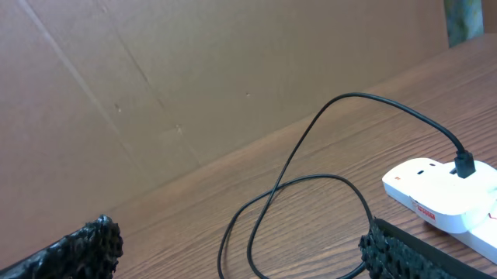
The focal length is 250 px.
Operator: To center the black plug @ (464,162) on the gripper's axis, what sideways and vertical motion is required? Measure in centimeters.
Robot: right: 19.5 centimeters; down: 4.1 centimeters
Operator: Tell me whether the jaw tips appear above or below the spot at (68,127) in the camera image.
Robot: below
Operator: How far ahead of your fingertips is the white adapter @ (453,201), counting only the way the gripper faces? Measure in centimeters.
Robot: 10.3 centimeters
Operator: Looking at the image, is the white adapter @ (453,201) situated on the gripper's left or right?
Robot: right
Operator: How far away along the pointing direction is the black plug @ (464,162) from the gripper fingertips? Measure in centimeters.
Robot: 12.4 centimeters
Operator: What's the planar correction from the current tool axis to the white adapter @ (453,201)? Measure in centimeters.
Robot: right: 17.8 centimeters; down: 6.8 centimeters
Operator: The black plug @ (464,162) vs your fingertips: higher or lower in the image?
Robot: higher
